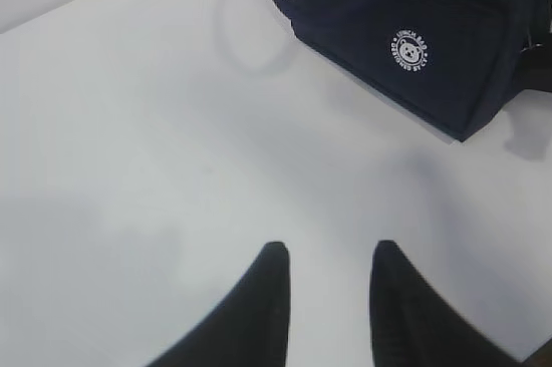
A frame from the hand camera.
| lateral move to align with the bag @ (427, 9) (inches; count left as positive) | -3 |
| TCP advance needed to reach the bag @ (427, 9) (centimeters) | 24 |
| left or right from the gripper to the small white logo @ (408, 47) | right |
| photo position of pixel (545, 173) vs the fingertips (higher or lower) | higher |
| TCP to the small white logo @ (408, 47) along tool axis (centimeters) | 27 |
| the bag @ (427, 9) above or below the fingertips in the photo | above |
